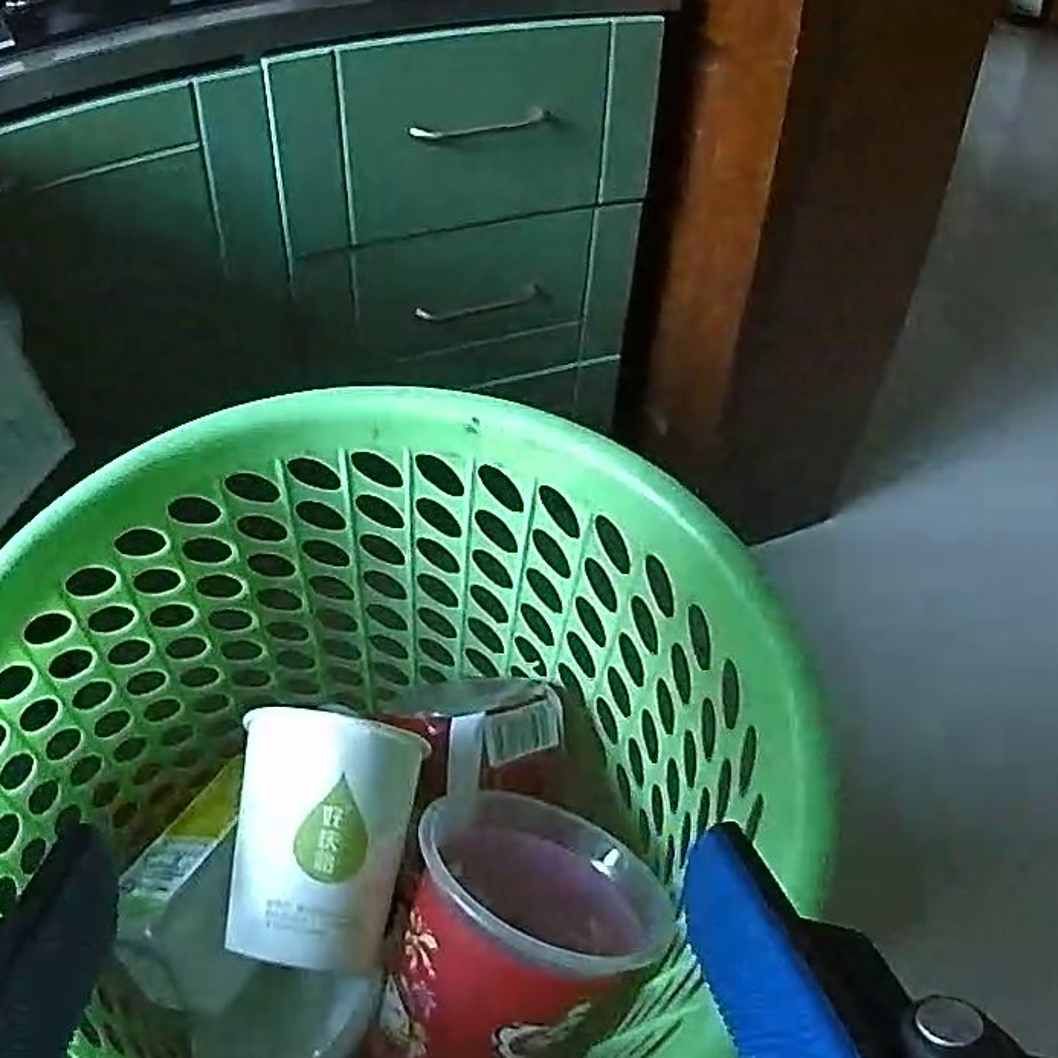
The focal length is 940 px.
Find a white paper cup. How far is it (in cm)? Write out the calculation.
Location: (324, 812)
Opposite edges: (283, 965), (341, 714)
Apparent size = √((341 − 283)² + (965 − 714)²) = 258 px
True size ≈ 8.7 cm
Distance = focal length × true size ÷ apparent size = 940 × 8.7 ÷ 258 = 31.7 cm
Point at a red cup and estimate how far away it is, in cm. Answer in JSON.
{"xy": [536, 916], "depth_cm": 29.4}
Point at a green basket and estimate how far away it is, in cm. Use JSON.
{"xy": [333, 544], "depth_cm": 37.1}
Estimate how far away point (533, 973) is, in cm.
26.6
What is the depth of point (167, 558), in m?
0.341
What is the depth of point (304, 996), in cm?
31.4
